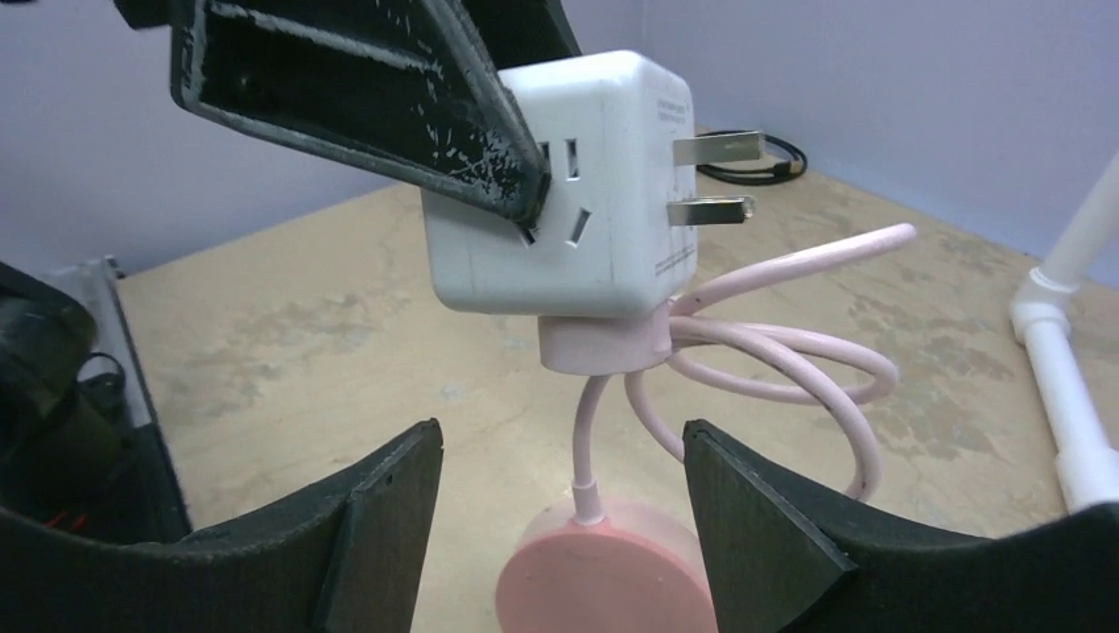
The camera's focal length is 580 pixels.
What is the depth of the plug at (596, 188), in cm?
13.2
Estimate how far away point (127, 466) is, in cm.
37.2
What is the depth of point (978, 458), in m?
0.376
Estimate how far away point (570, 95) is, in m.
0.117
